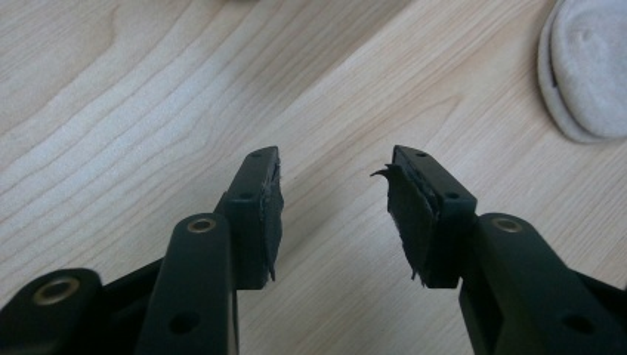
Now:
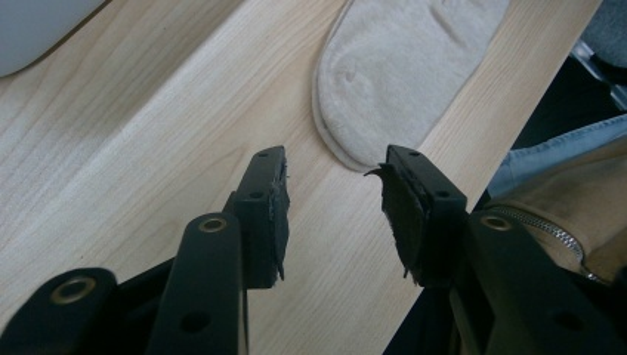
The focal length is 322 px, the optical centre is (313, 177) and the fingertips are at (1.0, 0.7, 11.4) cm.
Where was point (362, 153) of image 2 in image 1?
[596, 118]
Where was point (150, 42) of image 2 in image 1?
out of view
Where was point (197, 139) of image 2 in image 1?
[414, 82]
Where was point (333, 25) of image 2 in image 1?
out of view
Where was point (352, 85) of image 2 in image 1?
[587, 45]
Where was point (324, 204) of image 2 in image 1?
[535, 171]
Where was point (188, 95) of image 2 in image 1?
[402, 43]
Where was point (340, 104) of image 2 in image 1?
[572, 64]
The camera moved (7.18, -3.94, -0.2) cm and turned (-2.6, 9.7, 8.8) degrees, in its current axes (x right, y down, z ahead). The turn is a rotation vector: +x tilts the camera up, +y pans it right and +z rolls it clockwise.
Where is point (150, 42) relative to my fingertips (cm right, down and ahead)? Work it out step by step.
Match in image 1: out of view, so can't triangulate
Estimated depth ≈ 15.8 cm
Right of the camera = (x − centre x) × depth ÷ focal length = (150 − 313) × 15.8 ÷ 322 = -8.0 cm
Down from the camera = (y − centre y) × depth ÷ focal length = (42 − 177) × 15.8 ÷ 322 = -6.6 cm
Offset = (right, down, depth) − fingertips = (-8.0, -6.6, 15.8) − (1.0, 0.7, 11.4) = (-9.0, -7.3, 4.4) cm
Is that point where the fingertips would close? no
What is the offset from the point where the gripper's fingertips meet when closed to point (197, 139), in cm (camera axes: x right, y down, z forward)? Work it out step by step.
Match in image 1: (414, 82)
Lens distortion: small
With the camera's turn undone = (414, 82) rotated by (2.6, -9.7, -8.8) degrees = (342, 59)
Disparity in x = 342 − 197 = 145 px
Pixels from centre = 342 − 313 = 29 px
Depth = (focal length × move right − pixels from centre × move ahead) ÷ disparity = (322 × 7.18 − 29 × (-0.2)) ÷ 145 = (2311.96 − (-5.8)) ÷ 145 = 2317.76 ÷ 145 = 16.0 cm
Right of the camera = (x − centre x) × depth ÷ focal length = (197 − 313) × 16.0 ÷ 322 = -5.8 cm
Down from the camera = (y − centre y) × depth ÷ focal length = (139 − 177) × 16.0 ÷ 322 = -1.9 cm
Offset = (right, down, depth) − fingertips = (-5.8, -1.9, 16.0) − (1.0, 0.7, 11.4) = (-6.8, -2.6, 4.6) cm
Is that point where the fingertips would close? no
